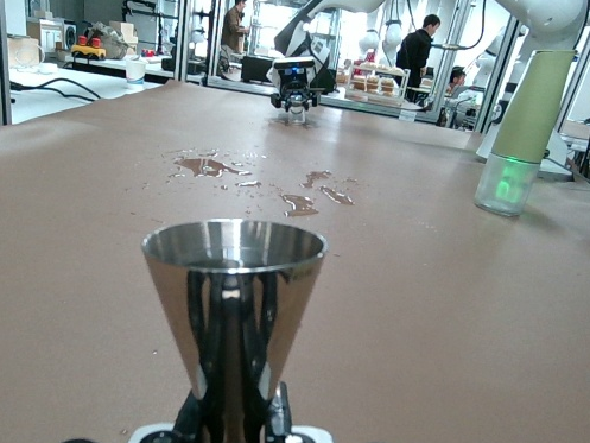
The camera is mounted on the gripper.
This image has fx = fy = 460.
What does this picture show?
A gripper holds a shiny metal cup over a brown table with spilled liquid, with robot arms and people in the background.
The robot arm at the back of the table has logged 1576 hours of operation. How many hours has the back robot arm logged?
The robot arm at the back has logged 1576 hours.
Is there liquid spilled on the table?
Yes, there are small puddles of liquid on the table.
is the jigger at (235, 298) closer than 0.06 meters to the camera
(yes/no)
No
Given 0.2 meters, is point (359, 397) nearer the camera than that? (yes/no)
No
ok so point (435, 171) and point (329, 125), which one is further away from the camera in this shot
point (329, 125)
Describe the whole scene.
A shiny, cone-shaped metal cup is held in the foreground above a brown tabletop with puddles of clear liquid. A robot arm with a black gripper stands at the far side, and a green and clear object glowing green is on the right. Behind the table is a busy workspace with metal frames, equipment and a few people.
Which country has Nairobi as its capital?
Nairobi is the capital of Kenya.
